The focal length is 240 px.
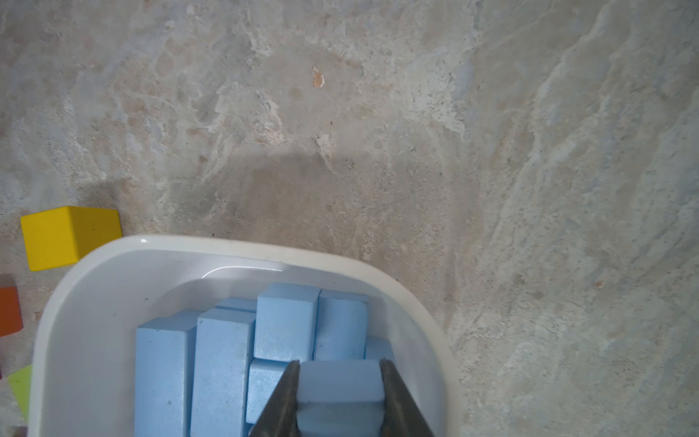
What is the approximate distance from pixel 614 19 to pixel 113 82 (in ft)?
1.026

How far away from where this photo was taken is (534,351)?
0.147 m

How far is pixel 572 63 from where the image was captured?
0.144 meters

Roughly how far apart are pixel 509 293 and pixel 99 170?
27.8 centimetres

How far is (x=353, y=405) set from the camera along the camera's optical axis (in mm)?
72

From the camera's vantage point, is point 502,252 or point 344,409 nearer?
point 344,409

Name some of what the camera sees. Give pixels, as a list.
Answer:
- white tray [227,246]

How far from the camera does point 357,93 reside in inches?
6.04

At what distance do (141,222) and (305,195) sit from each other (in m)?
0.114

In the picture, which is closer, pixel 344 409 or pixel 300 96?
pixel 344 409

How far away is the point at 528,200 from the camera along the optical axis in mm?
146

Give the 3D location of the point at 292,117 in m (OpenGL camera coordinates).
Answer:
(-0.030, 0.068, -0.157)

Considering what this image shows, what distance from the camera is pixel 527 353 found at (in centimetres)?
14.7

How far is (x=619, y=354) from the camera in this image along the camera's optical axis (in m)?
0.144

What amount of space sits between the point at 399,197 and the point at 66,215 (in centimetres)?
19.3

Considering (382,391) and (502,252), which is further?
(502,252)

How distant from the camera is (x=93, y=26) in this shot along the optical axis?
0.167m

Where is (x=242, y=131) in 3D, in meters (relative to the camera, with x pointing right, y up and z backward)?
(-0.063, 0.061, -0.160)
